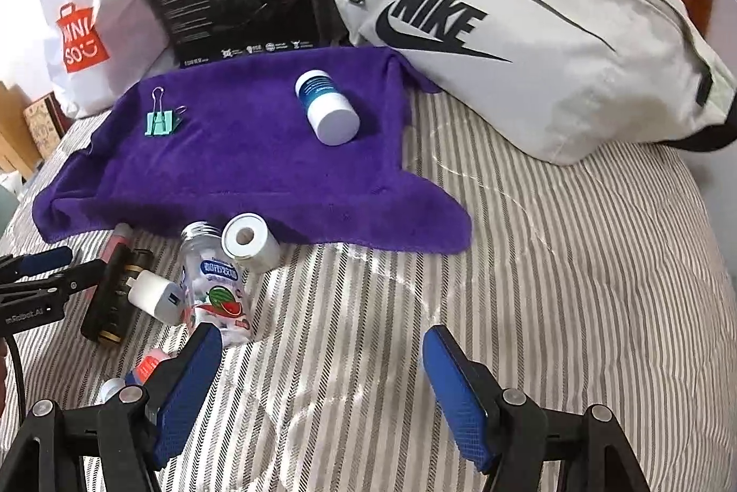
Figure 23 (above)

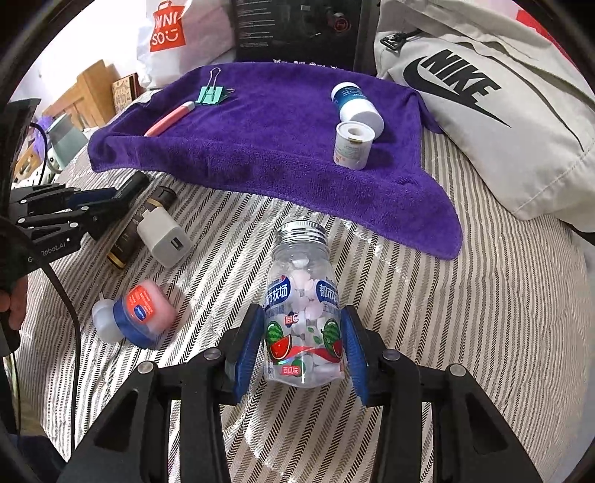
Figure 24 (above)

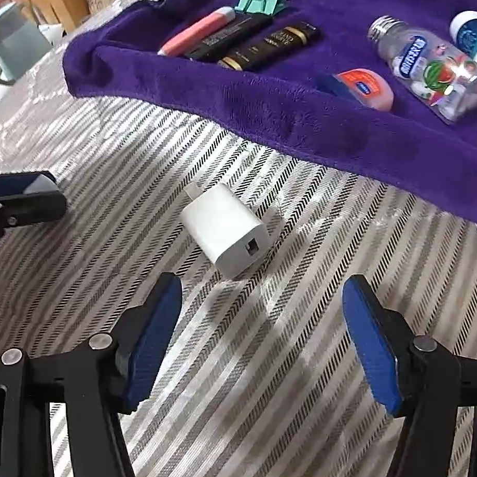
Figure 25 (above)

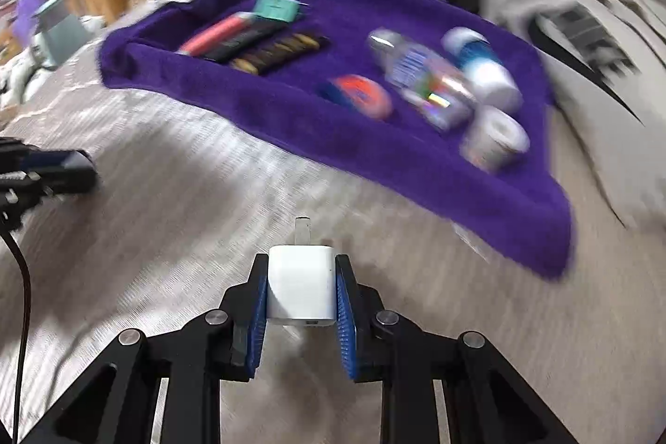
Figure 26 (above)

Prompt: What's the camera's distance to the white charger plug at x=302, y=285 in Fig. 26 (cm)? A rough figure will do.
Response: 10 cm

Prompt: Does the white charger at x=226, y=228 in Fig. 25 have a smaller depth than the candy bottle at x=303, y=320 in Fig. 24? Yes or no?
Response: no

